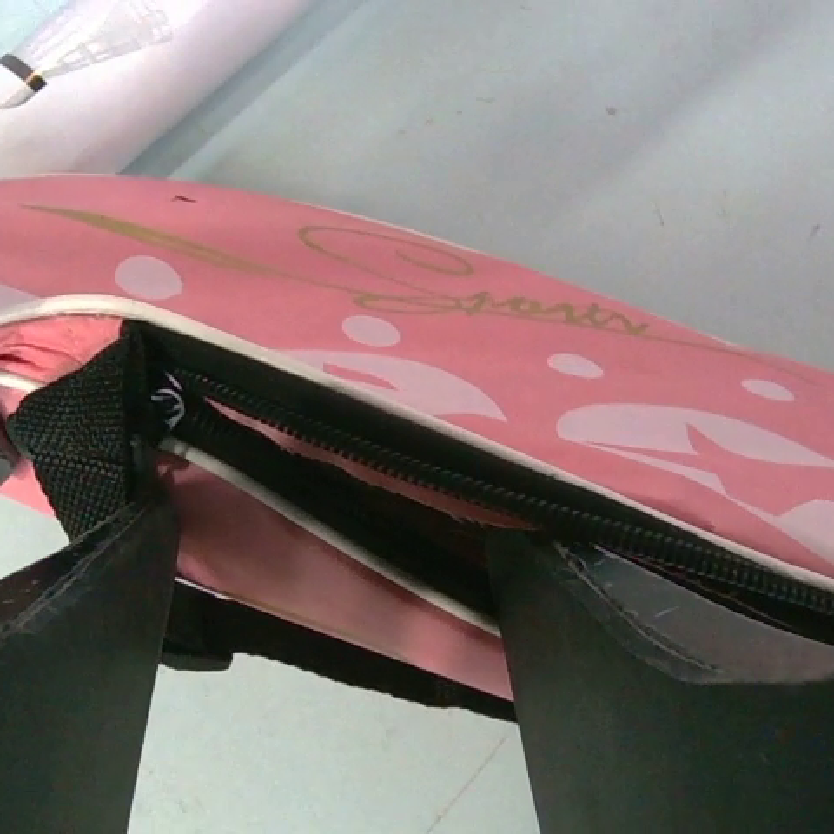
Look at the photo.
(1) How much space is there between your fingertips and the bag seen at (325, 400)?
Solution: 37 millimeters
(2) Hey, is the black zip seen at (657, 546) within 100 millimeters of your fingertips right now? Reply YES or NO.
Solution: YES
